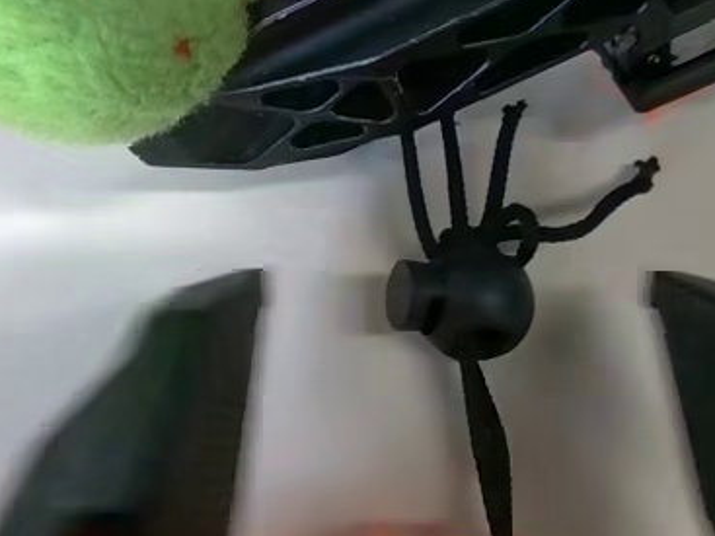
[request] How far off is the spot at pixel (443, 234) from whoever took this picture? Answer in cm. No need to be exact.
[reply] ~11 centimeters
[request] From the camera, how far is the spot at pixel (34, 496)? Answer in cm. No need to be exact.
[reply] ~7 centimeters
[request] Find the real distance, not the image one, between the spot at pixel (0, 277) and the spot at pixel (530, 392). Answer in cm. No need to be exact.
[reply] ~8 centimeters
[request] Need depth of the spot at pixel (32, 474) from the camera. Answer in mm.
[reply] ~68 millimeters
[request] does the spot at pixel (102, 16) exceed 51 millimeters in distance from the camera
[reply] yep
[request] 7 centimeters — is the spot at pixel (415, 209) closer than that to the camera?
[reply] nope
